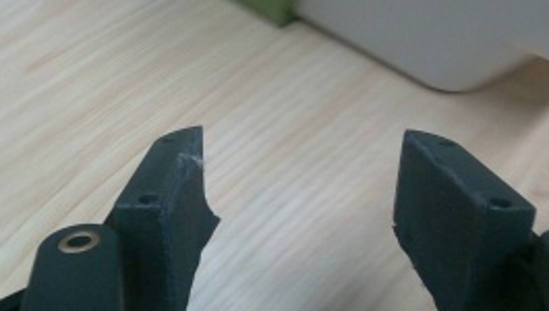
1. How far is point <224, 110> from me, looking through this camera? Measure in centimetres. No need to be exact. Just the number.
19
2. Is point <440, 17> less than 7 cm away from where the picture was taken?
No.
3. What's the as-the-crow-flies distance from point <440, 17> to point <224, 110>? Measure in centimetres. No need to be exact. Just the number.
9
4. I need the depth offset of point <199, 65> relative to point <212, 268>, please. Measure in centimetres. No need to be exact. Just the number.
6
5. Is point <529, 94> farther from the camera than point <98, 235>?
Yes.
